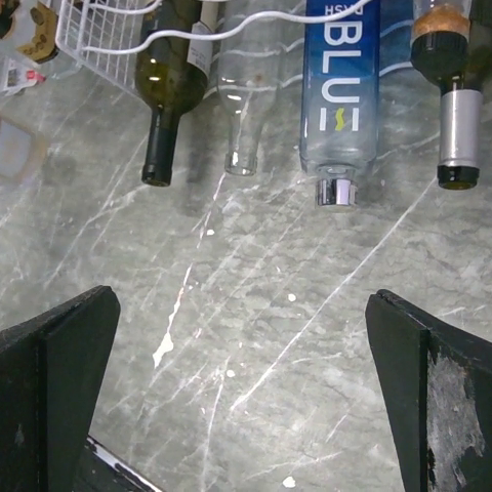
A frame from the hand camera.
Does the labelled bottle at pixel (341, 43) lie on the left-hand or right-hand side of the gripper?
right

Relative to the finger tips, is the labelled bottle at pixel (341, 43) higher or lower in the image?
higher

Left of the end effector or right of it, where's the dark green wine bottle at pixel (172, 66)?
left

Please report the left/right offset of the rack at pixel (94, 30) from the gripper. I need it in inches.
5.9 inches to the left

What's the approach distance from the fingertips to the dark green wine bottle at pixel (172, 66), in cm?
32.6 centimetres

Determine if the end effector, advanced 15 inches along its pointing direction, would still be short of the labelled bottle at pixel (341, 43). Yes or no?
no

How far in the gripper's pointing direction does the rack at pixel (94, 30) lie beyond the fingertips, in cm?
34.2 centimetres

